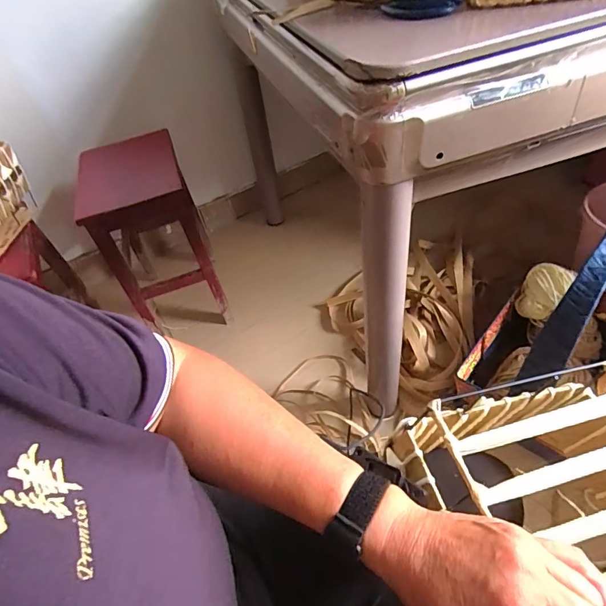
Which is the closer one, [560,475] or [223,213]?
[560,475]

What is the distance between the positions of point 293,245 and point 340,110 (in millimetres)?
1088

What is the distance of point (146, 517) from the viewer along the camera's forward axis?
244mm

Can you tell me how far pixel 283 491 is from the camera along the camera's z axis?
30.4 centimetres

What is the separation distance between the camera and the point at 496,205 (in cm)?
127.6

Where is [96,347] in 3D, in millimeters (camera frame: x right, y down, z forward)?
(-139, 30, 284)

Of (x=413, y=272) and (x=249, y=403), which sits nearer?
(x=249, y=403)

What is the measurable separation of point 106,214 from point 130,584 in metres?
0.848

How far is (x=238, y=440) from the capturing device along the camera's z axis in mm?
320

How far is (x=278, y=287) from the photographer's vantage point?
61.04 inches

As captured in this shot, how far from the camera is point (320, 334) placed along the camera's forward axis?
1189mm

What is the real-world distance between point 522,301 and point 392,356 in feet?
1.503

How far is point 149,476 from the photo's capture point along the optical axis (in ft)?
0.867

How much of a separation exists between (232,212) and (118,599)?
4.997 ft

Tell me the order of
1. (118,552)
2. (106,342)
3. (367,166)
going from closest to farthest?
(118,552)
(106,342)
(367,166)

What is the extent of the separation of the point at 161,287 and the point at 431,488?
0.915 meters

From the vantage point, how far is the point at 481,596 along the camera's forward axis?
228 mm

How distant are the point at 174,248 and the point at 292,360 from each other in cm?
72.2

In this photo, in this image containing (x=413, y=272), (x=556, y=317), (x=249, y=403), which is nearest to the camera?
(x=249, y=403)

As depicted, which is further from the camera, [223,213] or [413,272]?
[223,213]

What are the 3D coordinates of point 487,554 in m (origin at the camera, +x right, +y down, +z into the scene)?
(0.106, 0.145, 0.243)

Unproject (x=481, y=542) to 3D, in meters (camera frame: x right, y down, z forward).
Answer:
(0.107, 0.143, 0.251)

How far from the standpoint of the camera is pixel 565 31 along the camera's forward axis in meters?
0.457
